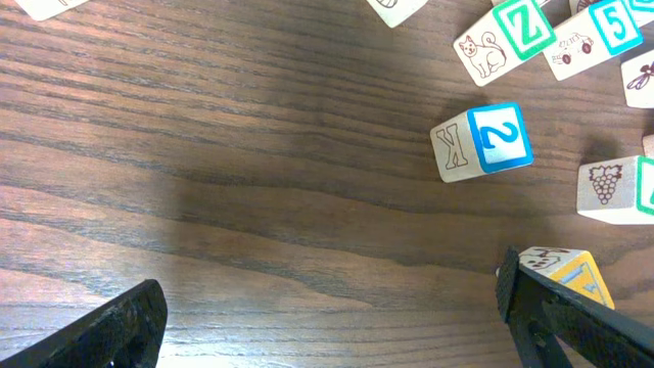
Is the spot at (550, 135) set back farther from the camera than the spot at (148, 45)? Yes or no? Yes.
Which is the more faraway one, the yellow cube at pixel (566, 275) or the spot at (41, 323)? yellow cube at pixel (566, 275)
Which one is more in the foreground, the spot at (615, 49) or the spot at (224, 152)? spot at (224, 152)
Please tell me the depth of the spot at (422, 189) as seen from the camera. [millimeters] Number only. 170
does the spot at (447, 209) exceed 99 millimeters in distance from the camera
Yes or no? Yes.
